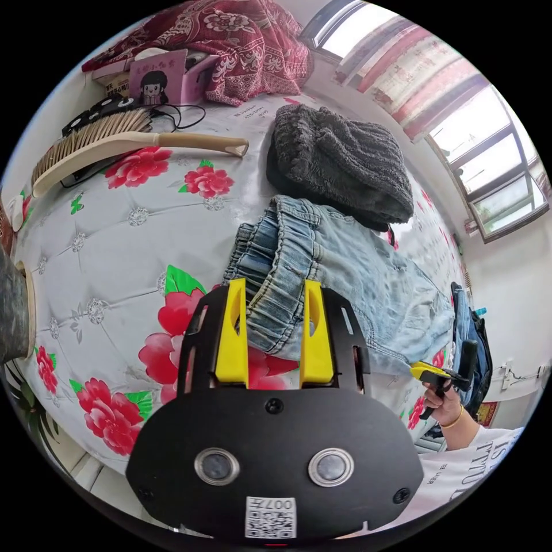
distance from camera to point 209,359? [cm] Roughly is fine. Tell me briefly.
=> The camera is separated from point 209,359 by 7 cm.
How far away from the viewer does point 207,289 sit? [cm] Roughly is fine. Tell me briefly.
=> Measured from the camera, point 207,289 is 19 cm away.
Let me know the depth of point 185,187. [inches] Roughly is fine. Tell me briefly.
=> Point 185,187 has a depth from the camera of 8 in.
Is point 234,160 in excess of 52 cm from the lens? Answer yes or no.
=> No
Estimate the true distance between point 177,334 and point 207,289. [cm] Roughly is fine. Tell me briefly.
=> From point 177,334 to point 207,289 it is 7 cm.
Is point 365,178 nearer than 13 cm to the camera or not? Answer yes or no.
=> No
